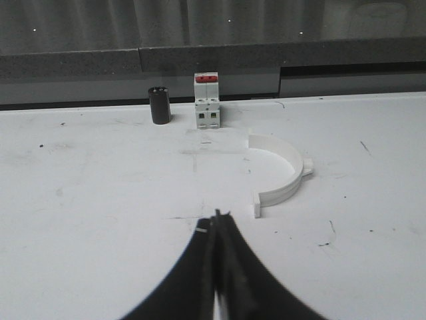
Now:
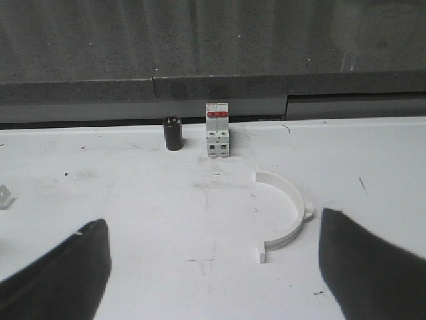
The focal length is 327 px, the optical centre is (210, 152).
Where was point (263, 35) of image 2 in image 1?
[254, 19]
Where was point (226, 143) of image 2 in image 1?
[217, 110]
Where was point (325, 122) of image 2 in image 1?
[321, 98]
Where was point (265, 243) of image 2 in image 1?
[260, 194]
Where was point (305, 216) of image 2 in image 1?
[303, 172]
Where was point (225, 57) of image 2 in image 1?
[215, 34]
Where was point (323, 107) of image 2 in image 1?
[318, 82]
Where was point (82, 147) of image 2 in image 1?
[62, 123]
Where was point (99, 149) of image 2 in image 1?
[80, 125]
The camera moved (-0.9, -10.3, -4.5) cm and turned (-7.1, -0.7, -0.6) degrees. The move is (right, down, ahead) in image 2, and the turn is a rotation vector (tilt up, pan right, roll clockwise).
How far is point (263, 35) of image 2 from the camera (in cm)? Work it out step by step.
In image 1: (254, 19)
Lens distortion: small
Corrected for the turn = (254, 19) rotated by (7.1, 0.7, 0.6) degrees = (263, -31)
Disparity in y = -31 − 35 = -66 px
Pixels from centre = -31 − 152 = -183 px
Depth = (focal length × move down − pixels from centre × move ahead) / disparity = (327 × (-10.3) − (-183) × (-4.5)) / (-66) = (-3368.1 − 823.5) / (-66) = -4191.6 / (-66) = 63.5 cm
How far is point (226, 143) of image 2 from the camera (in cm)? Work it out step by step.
In image 1: (217, 110)
Lens distortion: small
Corrected for the turn = (217, 110) rotated by (7.1, 0.7, 0.6) degrees = (222, 68)
Disparity in y = 68 − 143 = -75 px
Pixels from centre = 68 − 152 = -84 px
Depth = (focal length × move down − pixels from centre × move ahead) / disparity = (327 × (-10.3) − (-84) × (-4.5)) / (-75) = (-3368.1 − 378) / (-75) = -3746.1 / (-75) = 49.9 cm
